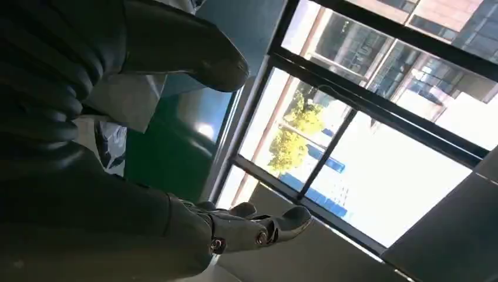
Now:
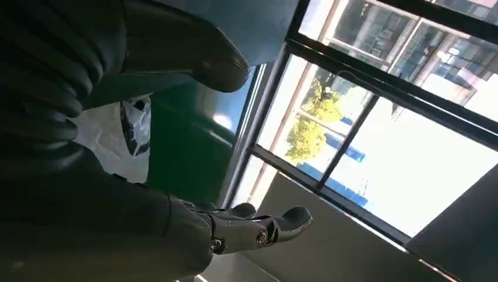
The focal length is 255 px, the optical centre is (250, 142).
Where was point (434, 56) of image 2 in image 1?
[409, 73]
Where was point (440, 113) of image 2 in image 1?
[414, 128]
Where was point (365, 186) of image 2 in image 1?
[345, 196]
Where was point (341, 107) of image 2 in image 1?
[322, 119]
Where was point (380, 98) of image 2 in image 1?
[359, 112]
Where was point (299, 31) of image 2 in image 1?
[282, 45]
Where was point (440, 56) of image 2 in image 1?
[414, 74]
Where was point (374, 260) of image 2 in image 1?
[352, 271]
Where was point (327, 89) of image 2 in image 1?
[309, 100]
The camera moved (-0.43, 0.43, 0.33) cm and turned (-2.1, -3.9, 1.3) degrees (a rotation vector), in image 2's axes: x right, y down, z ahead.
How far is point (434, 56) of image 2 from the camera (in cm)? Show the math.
In image 1: (409, 73)
Lens distortion: small
Without the rotation = (409, 73) rotated by (2.1, 3.9, -1.3) degrees = (434, 55)
Shift in y = 55 - 56 = -1 px, too small to triangulate
Depth ≈ 220.1 cm
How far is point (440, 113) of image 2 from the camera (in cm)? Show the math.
In image 1: (414, 128)
Lens distortion: small
Without the rotation = (414, 128) rotated by (2.1, 3.9, -1.3) degrees = (440, 114)
Shift in y = 114 - 113 = 1 px, too small to triangulate
Depth ≈ 227.9 cm
